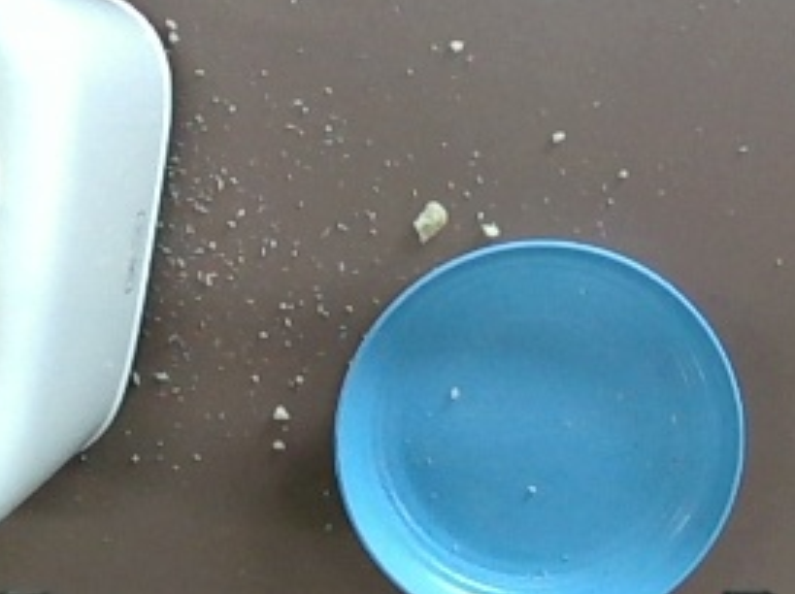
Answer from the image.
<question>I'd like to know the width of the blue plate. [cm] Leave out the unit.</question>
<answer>19.6</answer>
